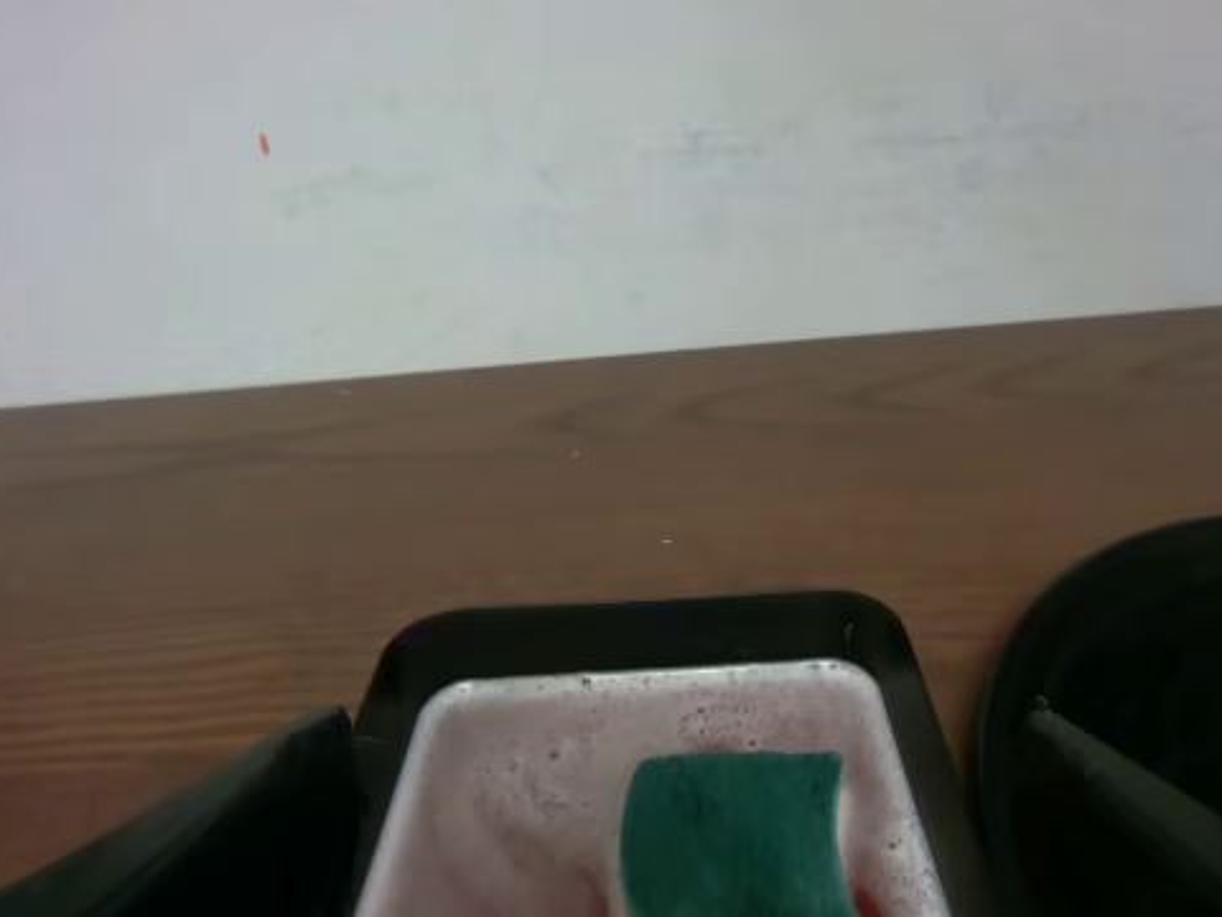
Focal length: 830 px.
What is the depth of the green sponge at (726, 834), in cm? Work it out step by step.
Real size ≈ 6.1 cm
Endpoints: (622, 834), (836, 834)
Size in pixels = 836 − 622 = 214 px
Depth = focal length × real size ÷ size in pixels = 830 × 6.1 ÷ 214 = 23.7 cm
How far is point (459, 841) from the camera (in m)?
0.261
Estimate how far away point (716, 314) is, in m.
0.595
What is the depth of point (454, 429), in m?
0.524
